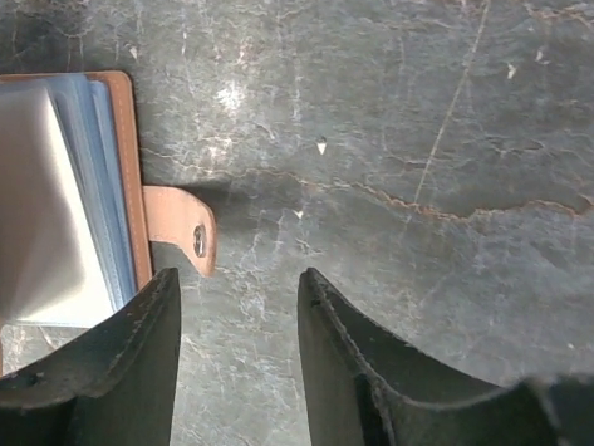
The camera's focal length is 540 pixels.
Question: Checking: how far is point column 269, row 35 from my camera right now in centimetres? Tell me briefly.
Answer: It's 16.7 cm away.

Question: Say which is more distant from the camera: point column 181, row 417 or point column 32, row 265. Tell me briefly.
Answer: Point column 181, row 417 is farther.

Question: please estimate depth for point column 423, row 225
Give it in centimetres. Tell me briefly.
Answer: I'd estimate 17.3 cm.

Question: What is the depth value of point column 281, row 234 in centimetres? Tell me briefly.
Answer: Around 18.7 cm.

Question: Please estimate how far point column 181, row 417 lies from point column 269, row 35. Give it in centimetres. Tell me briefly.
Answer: approx 15.9 cm

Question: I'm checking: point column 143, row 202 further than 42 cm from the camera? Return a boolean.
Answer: false

